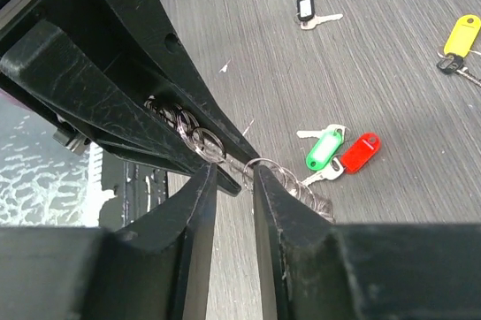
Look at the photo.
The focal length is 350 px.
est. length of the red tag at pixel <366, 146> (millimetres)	46
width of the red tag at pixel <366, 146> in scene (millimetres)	22
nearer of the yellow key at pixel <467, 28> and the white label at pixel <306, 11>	yellow key
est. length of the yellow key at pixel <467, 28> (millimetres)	44
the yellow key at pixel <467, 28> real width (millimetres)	23
